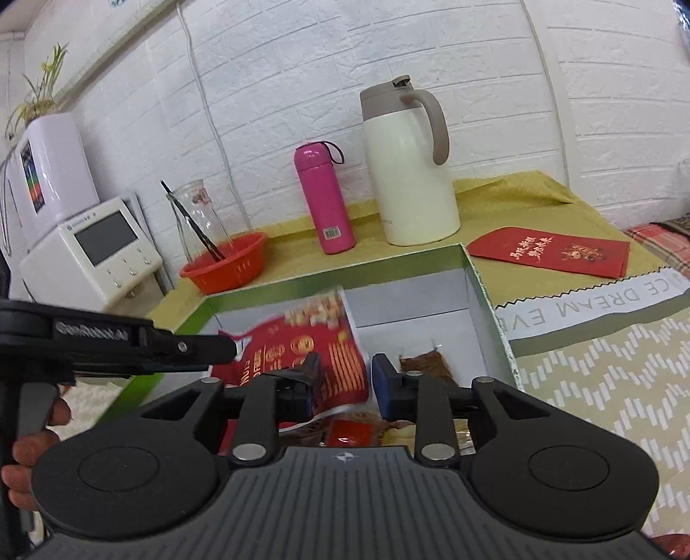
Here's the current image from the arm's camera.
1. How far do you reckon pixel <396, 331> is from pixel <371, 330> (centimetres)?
2.6 centimetres
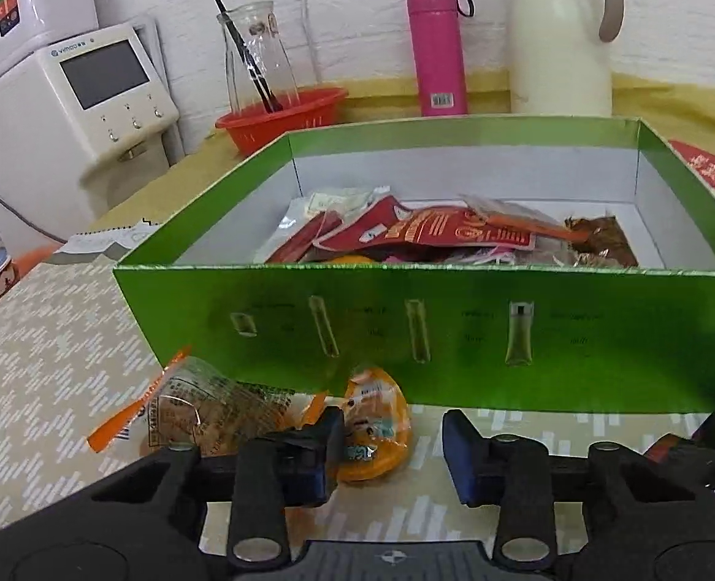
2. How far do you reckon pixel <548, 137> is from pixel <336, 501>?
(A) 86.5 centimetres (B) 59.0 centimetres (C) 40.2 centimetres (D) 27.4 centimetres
(D)
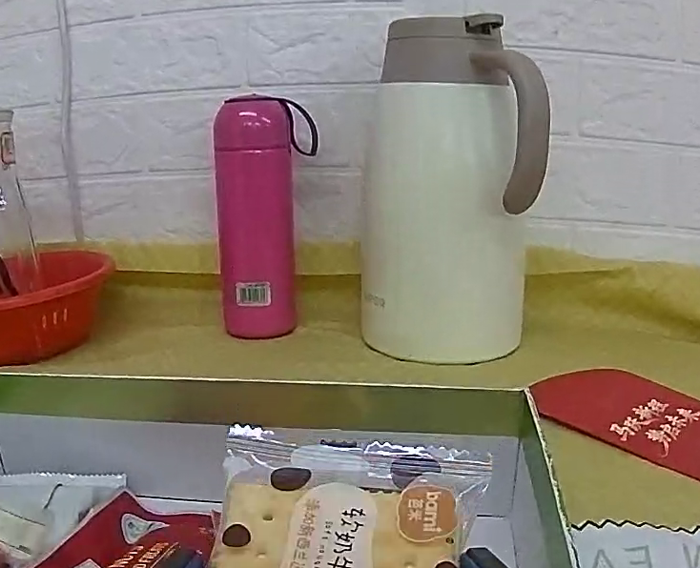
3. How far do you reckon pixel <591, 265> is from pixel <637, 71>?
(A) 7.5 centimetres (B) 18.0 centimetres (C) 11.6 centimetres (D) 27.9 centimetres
(B)
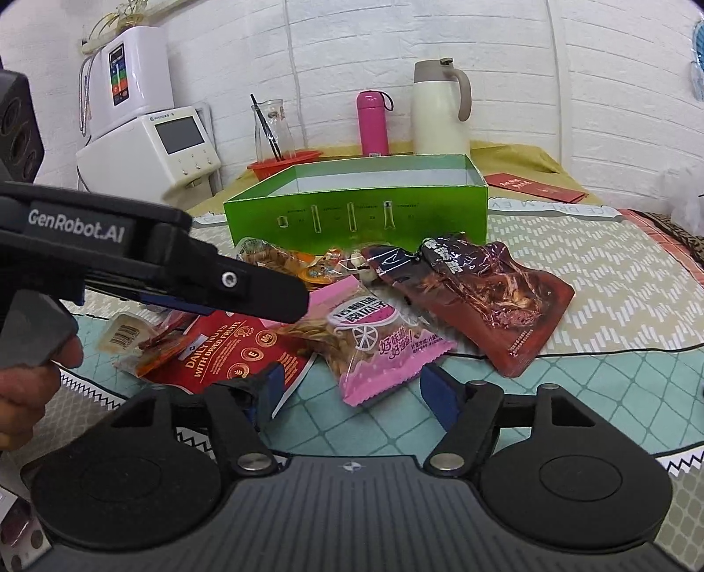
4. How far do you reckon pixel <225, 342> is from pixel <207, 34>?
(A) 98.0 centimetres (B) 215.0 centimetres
(A)
